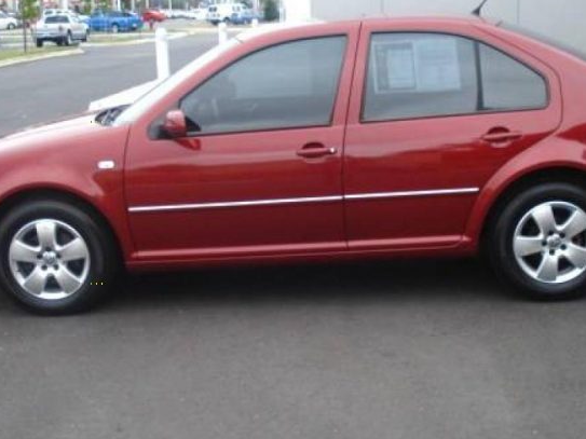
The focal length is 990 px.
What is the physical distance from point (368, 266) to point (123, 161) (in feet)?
6.19

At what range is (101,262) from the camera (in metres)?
5.68

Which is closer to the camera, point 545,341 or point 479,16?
point 545,341

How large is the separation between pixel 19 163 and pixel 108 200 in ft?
1.85

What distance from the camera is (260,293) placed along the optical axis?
6.09m

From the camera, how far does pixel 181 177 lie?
556 cm

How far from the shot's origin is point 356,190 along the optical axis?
5.56 meters

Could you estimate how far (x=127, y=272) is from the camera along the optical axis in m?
5.94

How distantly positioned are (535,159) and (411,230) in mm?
796

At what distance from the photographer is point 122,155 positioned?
558 centimetres

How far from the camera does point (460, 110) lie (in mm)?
5630

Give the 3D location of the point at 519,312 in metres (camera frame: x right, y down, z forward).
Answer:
(1.28, 0.52, 5.58)

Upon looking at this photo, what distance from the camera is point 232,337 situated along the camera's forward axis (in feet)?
17.5

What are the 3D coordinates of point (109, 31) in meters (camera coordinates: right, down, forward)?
(-13.67, -13.99, 74.26)

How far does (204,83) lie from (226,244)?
3.04 feet

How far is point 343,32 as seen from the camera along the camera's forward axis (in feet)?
18.9

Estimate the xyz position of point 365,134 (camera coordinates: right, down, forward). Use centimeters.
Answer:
(41, -48, 557)

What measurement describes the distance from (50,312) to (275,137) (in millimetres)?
1652

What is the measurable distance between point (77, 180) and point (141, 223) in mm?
433
